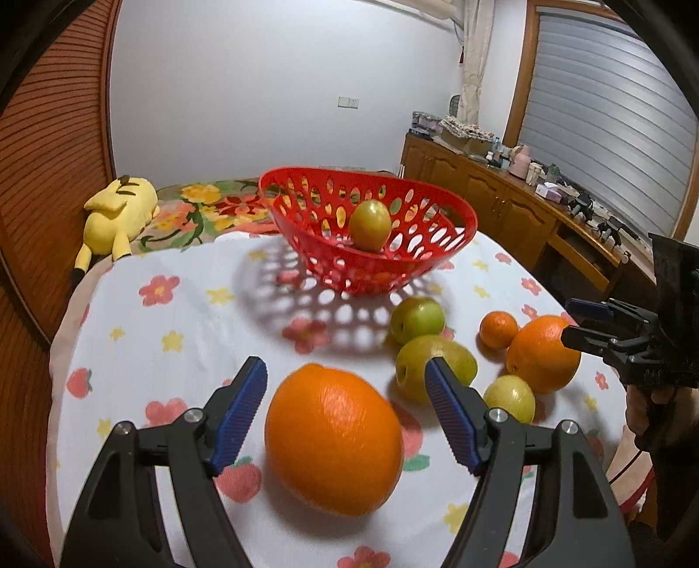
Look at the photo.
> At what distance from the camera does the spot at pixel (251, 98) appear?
57.7 inches
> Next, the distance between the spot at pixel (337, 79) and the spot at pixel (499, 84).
50.8 inches
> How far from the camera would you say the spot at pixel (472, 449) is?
2.4 inches
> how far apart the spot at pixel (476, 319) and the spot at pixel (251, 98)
78.8 inches
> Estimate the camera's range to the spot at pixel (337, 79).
61.9 inches
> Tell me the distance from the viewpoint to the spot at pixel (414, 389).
7.2 inches
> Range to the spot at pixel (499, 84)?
54.6 inches
